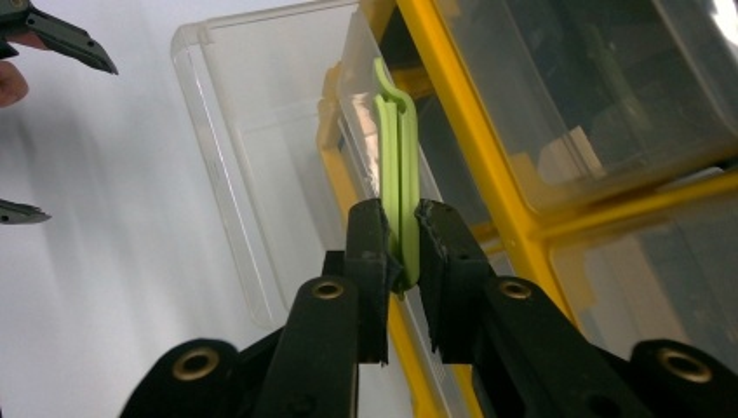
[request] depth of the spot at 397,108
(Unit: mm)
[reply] 86 millimeters.
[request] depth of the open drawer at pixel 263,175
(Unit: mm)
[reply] 336 millimeters.
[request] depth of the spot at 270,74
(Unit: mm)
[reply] 191 millimeters.
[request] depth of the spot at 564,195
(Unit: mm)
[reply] 124 millimeters.
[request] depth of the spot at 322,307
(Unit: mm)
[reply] 66 millimeters.
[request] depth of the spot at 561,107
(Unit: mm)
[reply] 121 millimeters.
